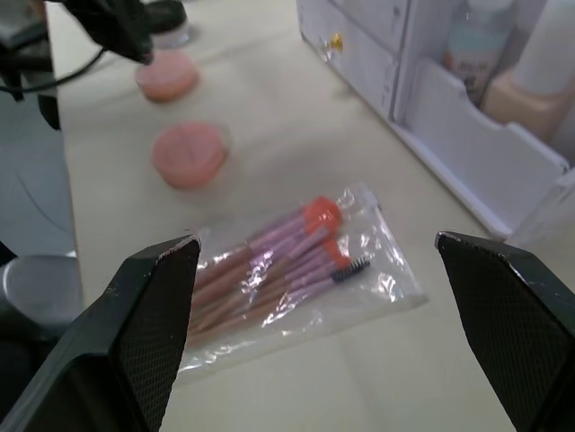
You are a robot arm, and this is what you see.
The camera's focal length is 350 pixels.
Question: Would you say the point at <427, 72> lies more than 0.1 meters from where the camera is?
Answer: yes

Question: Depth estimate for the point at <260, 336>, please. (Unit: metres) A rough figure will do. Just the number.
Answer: 0.20

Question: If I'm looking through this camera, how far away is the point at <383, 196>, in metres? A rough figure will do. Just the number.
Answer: 0.25

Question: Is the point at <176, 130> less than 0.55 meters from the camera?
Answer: yes

